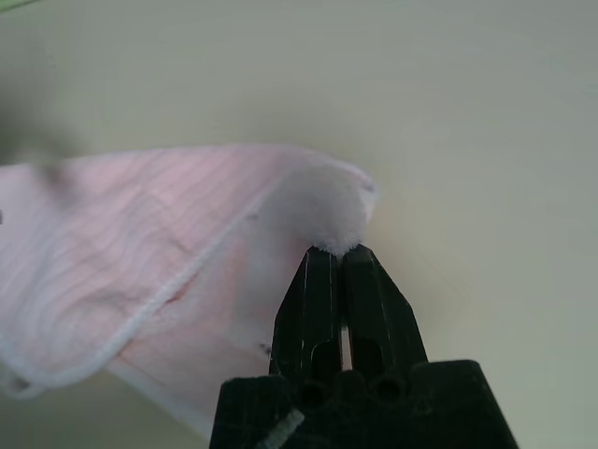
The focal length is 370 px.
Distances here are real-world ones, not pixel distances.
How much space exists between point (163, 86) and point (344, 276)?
0.244m

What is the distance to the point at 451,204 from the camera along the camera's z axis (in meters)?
0.241

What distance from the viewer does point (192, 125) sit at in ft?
0.879

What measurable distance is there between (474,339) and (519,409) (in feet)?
0.132

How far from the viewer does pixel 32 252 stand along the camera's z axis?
19.4 centimetres

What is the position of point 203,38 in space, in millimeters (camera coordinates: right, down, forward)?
(-76, -155, 306)

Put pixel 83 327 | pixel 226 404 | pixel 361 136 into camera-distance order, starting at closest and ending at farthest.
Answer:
pixel 226 404 → pixel 83 327 → pixel 361 136

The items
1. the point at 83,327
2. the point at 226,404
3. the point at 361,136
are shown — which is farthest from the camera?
the point at 361,136

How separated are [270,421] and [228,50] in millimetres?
301

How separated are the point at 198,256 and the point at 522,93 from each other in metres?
0.262

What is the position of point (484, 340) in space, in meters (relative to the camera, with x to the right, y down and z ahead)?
(0.109, 0.067, 0.208)

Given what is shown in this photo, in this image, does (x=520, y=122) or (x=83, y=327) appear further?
(x=520, y=122)

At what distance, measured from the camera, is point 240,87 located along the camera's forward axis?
0.284m

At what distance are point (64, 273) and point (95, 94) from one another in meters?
0.164

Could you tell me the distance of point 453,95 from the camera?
0.274m

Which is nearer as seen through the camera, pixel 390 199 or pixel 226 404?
pixel 226 404

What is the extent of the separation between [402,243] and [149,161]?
0.167 m

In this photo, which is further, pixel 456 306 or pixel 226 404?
pixel 456 306

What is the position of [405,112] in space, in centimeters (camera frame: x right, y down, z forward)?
(8.2, -8.2, 27.0)

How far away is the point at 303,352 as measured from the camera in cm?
8.2

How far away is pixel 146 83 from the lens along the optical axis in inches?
11.34

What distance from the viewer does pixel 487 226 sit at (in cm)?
23.4

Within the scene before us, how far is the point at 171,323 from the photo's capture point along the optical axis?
0.605 ft
